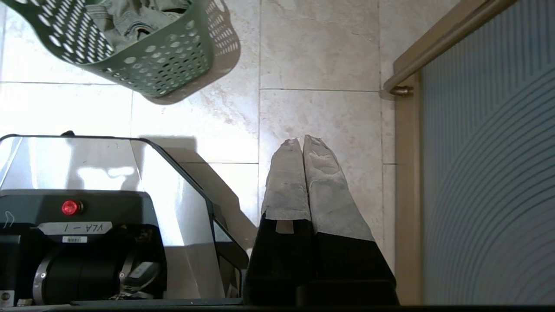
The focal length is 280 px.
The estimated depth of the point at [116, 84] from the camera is 28.6in.
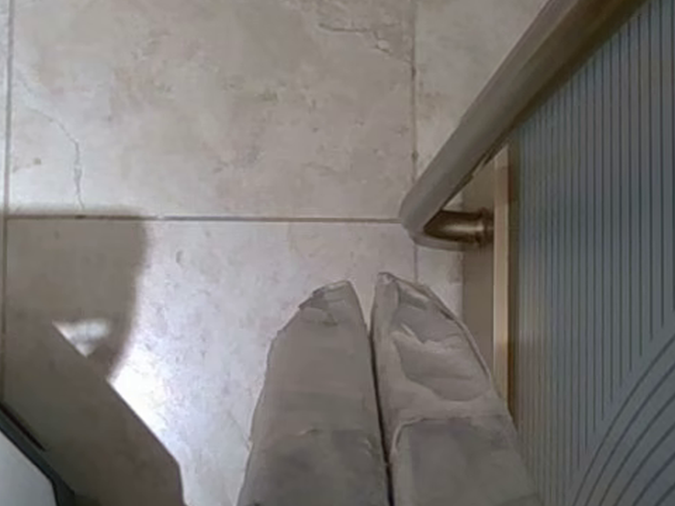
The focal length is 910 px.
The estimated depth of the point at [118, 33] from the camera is 29.4in.
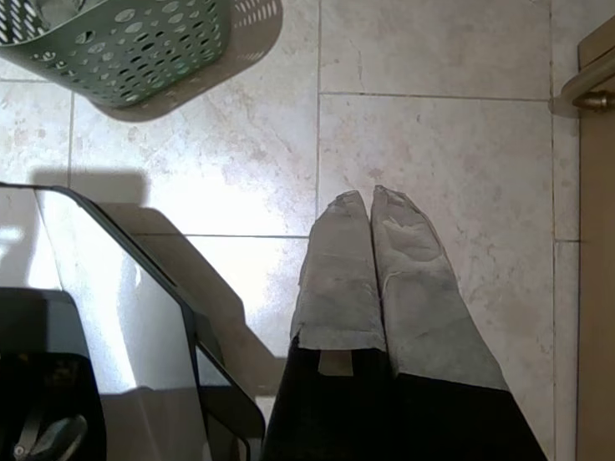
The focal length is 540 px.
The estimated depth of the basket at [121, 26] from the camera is 18.7in.
